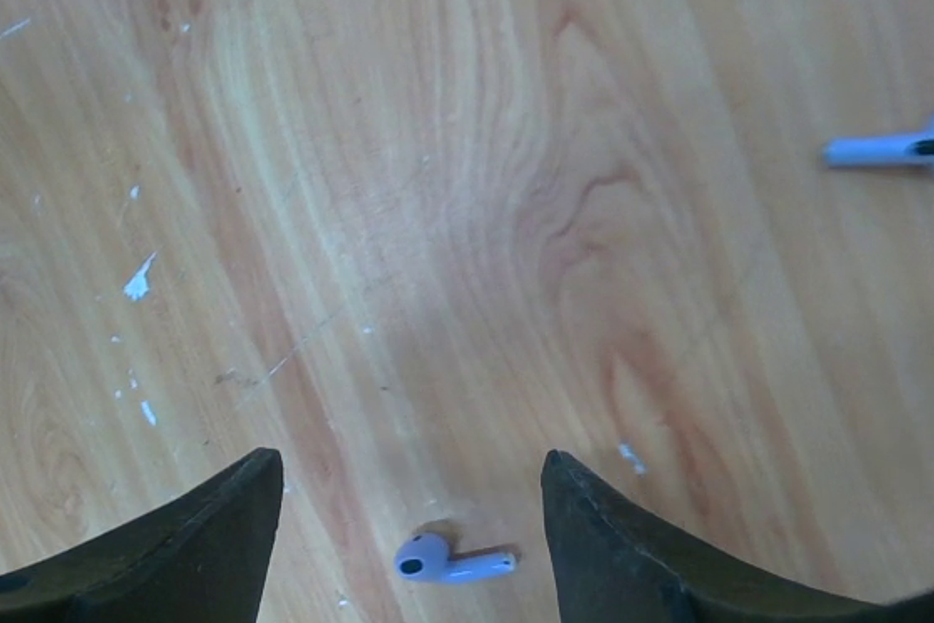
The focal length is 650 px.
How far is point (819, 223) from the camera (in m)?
0.150
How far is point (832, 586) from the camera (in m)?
0.160
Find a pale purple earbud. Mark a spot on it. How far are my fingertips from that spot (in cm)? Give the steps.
Where the fingertips would meet: at (410, 468), depth ≈ 14.9 cm
Pale purple earbud: at (422, 558), depth ≈ 17.6 cm
Ahead = object depth - fingertip depth = 17.6 - 14.9 = 2.7 cm
Right of the fingertips ≈ 0.2 cm
Down from the fingertips ≈ 2.8 cm
Straight-line distance = sqrt(ahead^2 + right^2 + down^2) = sqrt(2.7^2 + 0.2^2 + 2.8^2) = 3.9 cm
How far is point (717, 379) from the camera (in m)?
0.161
